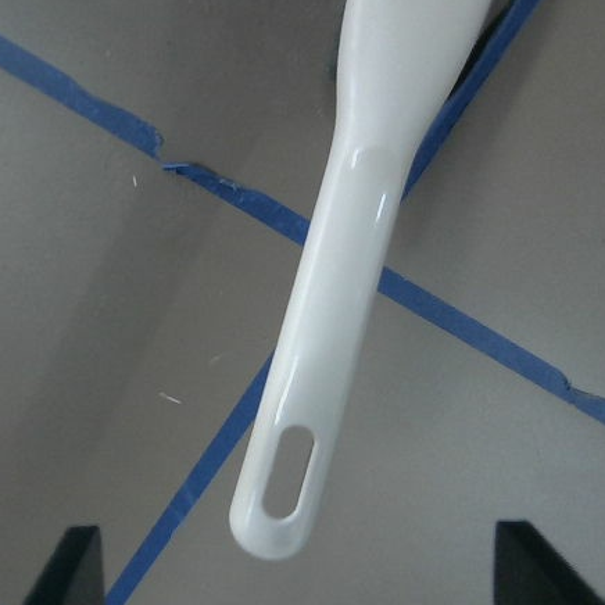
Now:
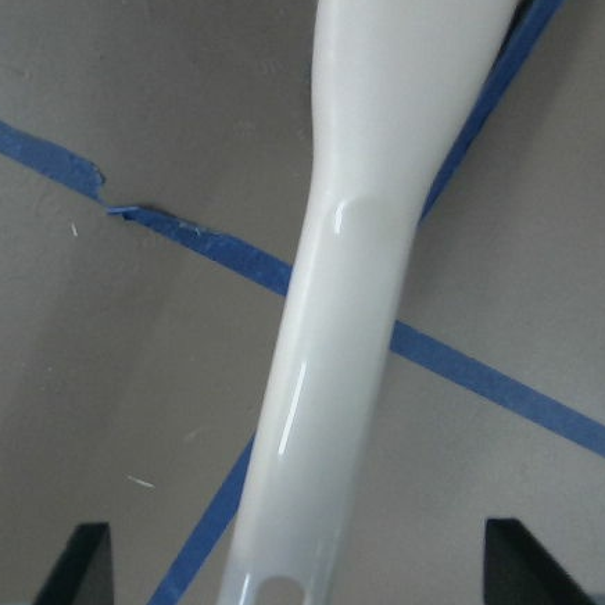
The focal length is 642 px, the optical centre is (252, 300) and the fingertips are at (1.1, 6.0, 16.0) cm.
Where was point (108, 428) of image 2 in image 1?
[148, 350]
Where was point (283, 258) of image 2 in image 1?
[300, 213]
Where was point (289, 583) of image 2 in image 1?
[303, 430]
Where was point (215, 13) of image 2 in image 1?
[260, 13]
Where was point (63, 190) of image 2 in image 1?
[128, 148]
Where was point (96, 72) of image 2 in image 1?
[163, 55]
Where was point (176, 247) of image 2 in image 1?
[216, 200]
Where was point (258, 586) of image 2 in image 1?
[280, 433]
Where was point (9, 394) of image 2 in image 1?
[67, 317]
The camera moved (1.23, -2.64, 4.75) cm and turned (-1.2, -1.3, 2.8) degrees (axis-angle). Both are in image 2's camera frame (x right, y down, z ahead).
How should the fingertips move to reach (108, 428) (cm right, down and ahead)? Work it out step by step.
Same point in image 1: (148, 350)
Lens distortion: small
With the camera's turn undone = (148, 350) rotated by (1.2, 1.3, -2.8) degrees = (165, 341)
Parallax in y = 341 - 428 = -87 px
Pixels from centre = 341 - 300 = 41 px
Depth = (focal length * move down - pixels from centre * move ahead) / parallax = (642 * (-2.64) - 41 * 4.75) / (-87) = (-1694.88 - 194.75) / (-87) = -1889.63 / (-87) = 21.7 cm
Right of the camera = (x - centre x) * depth / focal length = (108 - 252) * 21.7 / 642 = -4.9 cm
Down from the camera = (y - centre y) * depth / focal length = (428 - 300) * 21.7 / 642 = 4.3 cm
From the fingertips = (right, down, depth) - fingertips = (-4.9, 4.3, 21.7) - (1.1, 6.0, 16.0) = (-6.0, -1.7, 5.7) cm
Would closing now pinch that exact spot? no
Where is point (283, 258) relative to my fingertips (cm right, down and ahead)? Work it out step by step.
Same point in image 1: (300, 213)
Lens distortion: small
With the camera's turn undone = (300, 213) rotated by (1.2, 1.3, -2.8) degrees = (310, 196)
Parallax in y = 196 - 258 = -62 px
Pixels from centre = 196 - 300 = -104 px
Depth = (focal length * move down - pixels from centre * move ahead) / parallax = (642 * (-2.64) - (-104) * 4.75) / (-62) = (-1694.88 - (-494)) / (-62) = -1200.88 / (-62) = 19.4 cm
Right of the camera = (x - centre x) * depth / focal length = (283 - 252) * 19.4 / 642 = 0.9 cm
Down from the camera = (y - centre y) * depth / focal length = (258 - 300) * 19.4 / 642 = -1.3 cm
From the fingertips = (right, down, depth) - fingertips = (0.9, -1.3, 19.4) - (1.1, 6.0, 16.0) = (-0.2, -7.3, 3.4) cm
Would closing now pinch that exact spot? no
